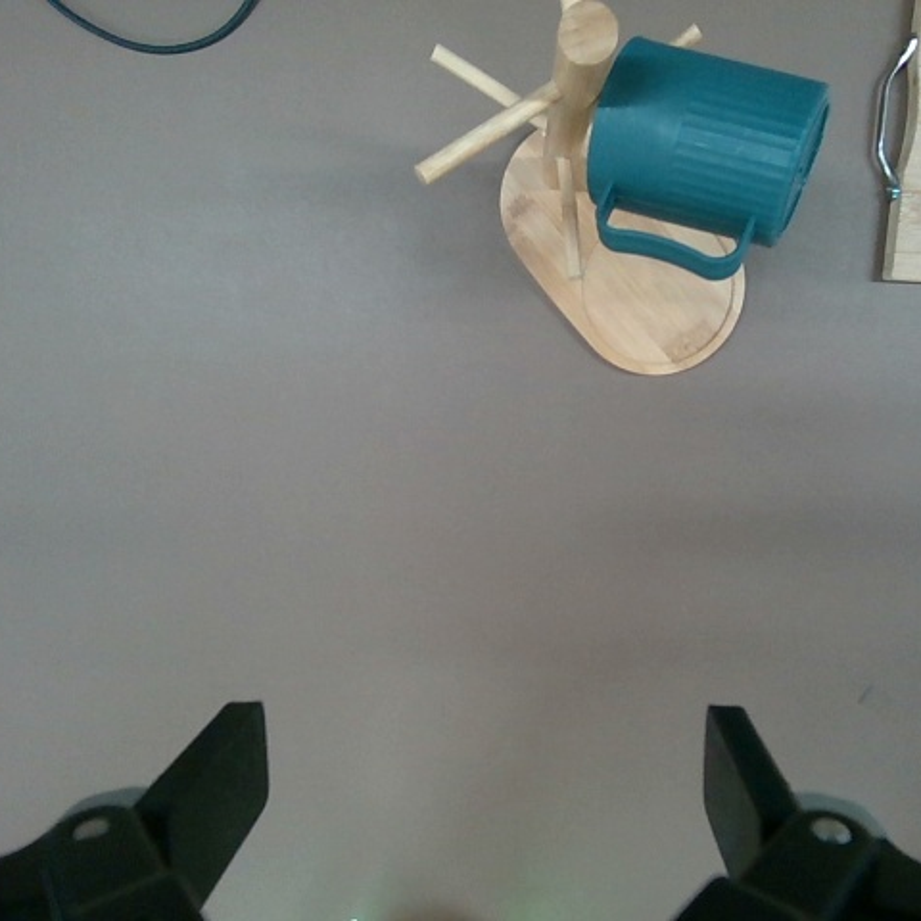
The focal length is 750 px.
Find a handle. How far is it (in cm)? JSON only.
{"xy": [912, 47], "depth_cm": 55.1}
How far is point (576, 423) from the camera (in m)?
0.614
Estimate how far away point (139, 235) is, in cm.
58.2
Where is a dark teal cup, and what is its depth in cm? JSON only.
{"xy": [703, 139], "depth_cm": 32.6}
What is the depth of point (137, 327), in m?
0.596
